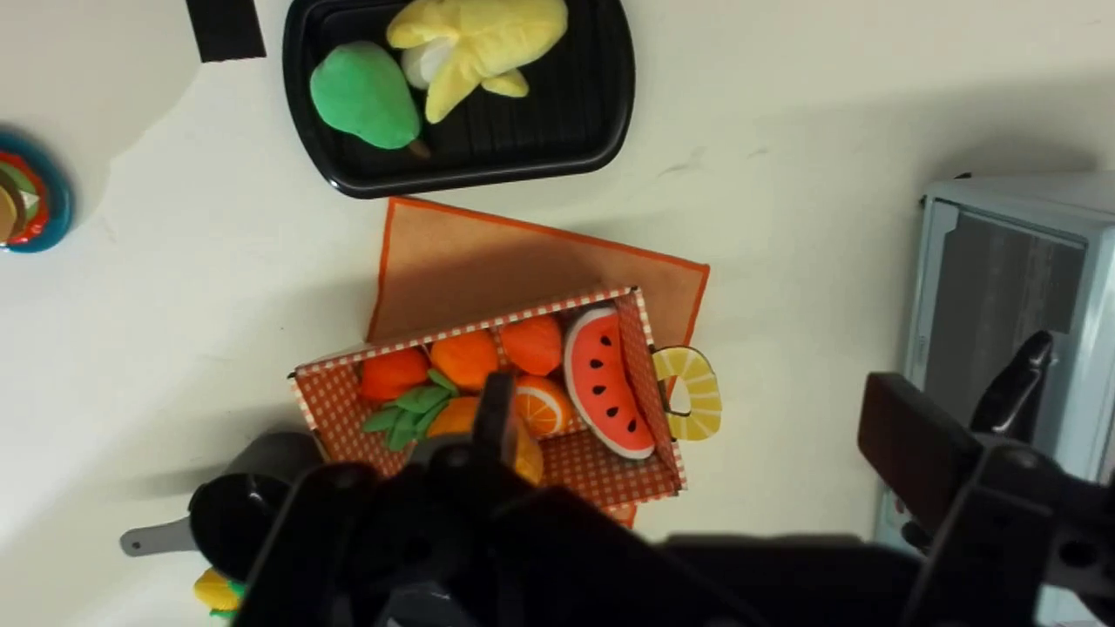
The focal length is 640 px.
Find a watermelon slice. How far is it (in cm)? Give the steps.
Position in the image: (605, 382)
Endpoints: (571, 397), (626, 381)
Apparent size = sqrt((626 - 571)^2 + (397 - 381)^2) = 57 px
True size: about 4.6 cm
Depth = focal length * true size / apparent size = 640 * 4.6 / 57 = 51.6 cm
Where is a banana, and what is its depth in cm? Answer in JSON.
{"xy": [513, 37], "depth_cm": 44.0}
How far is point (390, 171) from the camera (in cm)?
51.1
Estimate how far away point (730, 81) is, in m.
0.51
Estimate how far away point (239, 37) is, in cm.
48.5
